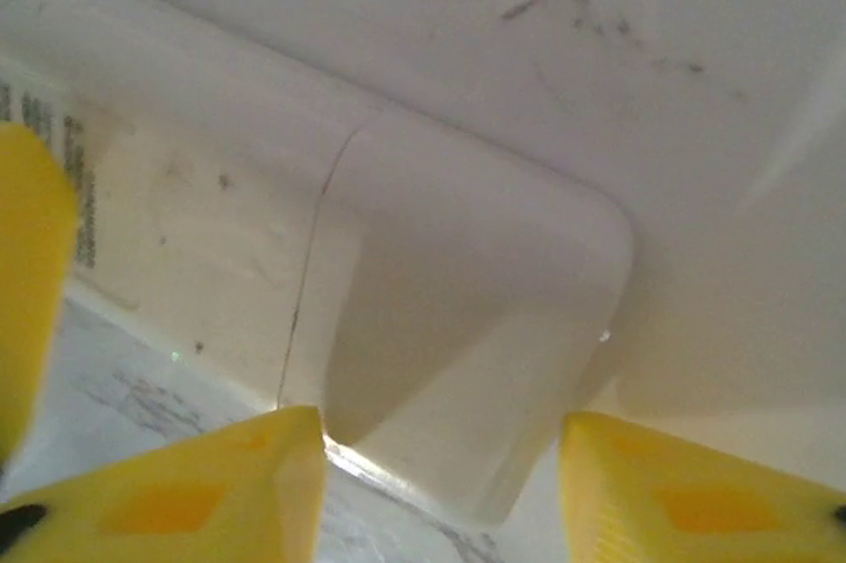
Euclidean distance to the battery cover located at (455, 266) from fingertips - 2.9 centimeters
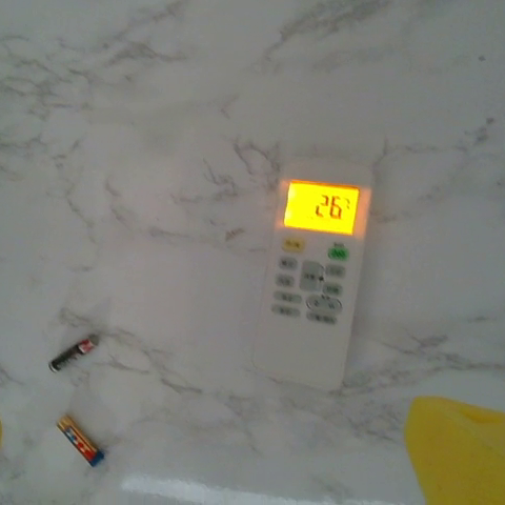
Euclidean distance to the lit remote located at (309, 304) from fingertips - 17.2 centimeters
